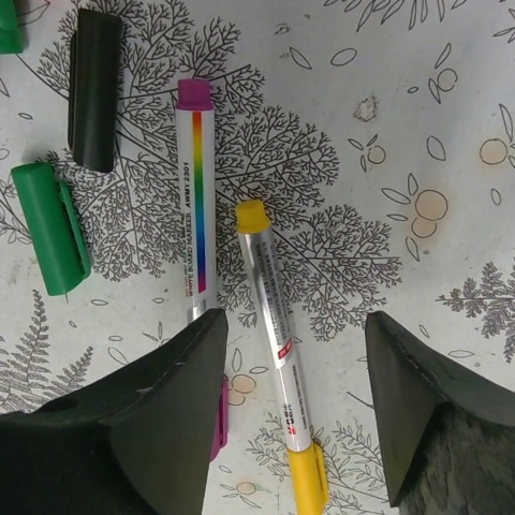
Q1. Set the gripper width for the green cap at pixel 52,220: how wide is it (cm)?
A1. 1.4 cm

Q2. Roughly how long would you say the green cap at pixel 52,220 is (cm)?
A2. 4.0 cm

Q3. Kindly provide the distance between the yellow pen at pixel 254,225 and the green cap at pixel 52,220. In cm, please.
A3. 6.2 cm

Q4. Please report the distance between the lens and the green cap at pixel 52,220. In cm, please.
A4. 14.1 cm

